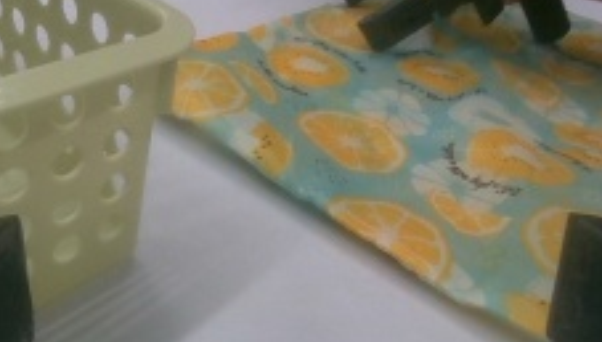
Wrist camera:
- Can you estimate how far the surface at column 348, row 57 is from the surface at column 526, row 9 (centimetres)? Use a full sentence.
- Taking depth into account, the surface at column 526, row 9 and the surface at column 348, row 57 are 13.5 cm apart.
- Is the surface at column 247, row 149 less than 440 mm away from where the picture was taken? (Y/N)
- Y.
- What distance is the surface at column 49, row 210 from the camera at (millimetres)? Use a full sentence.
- From the viewpoint of this photo, the surface at column 49, row 210 is 139 mm away.
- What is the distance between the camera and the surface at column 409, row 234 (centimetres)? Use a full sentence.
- Along the camera's viewing axis, the surface at column 409, row 234 is 21.8 cm out.
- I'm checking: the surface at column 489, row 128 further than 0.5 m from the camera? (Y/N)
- N.
